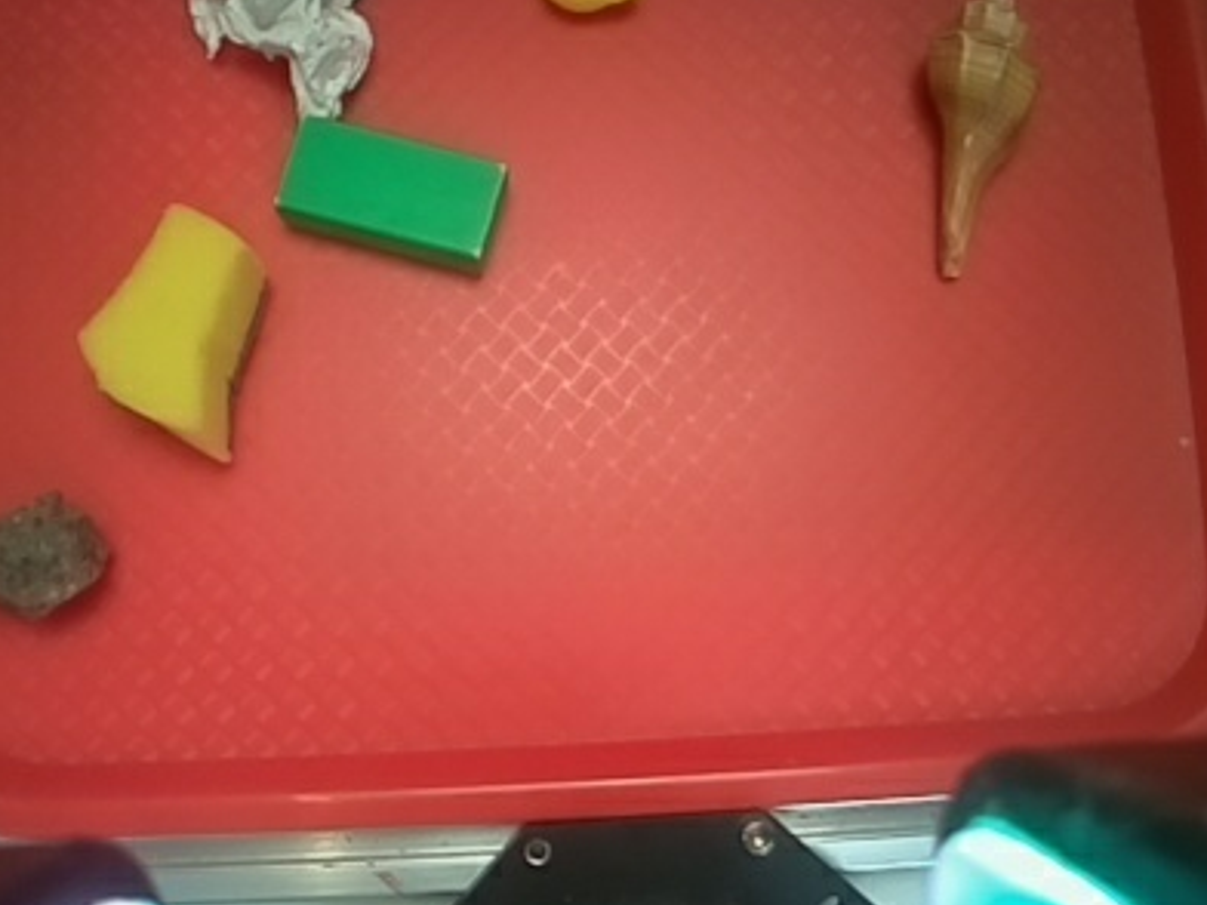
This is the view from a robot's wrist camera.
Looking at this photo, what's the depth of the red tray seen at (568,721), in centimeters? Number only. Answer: 29.0
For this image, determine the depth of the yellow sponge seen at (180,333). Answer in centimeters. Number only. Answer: 27.1
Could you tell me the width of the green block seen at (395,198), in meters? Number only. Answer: 0.032
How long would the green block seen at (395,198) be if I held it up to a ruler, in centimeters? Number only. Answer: 6.2
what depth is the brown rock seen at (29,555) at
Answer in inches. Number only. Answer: 10.9
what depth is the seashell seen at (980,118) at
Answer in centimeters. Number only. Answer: 28.9
